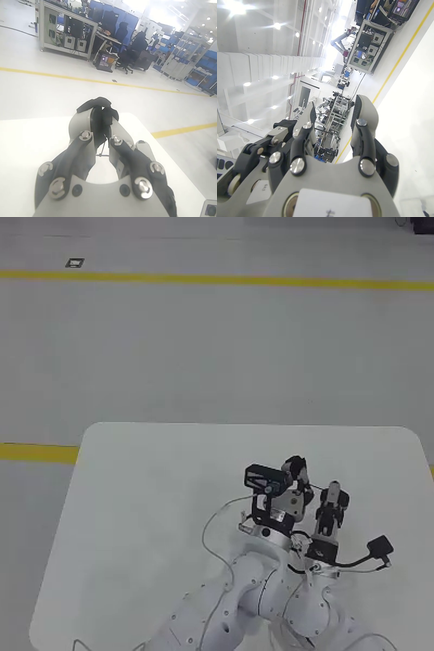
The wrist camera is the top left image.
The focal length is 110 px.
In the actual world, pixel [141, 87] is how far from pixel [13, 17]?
5.34 meters
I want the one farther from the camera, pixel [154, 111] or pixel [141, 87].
Pixel [141, 87].
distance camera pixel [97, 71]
Roughly 2.87 meters from the viewpoint.
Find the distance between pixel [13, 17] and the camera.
Pixel [13, 17] sits about 4.04 meters away.
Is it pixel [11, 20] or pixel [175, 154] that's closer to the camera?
Pixel [175, 154] is in front.
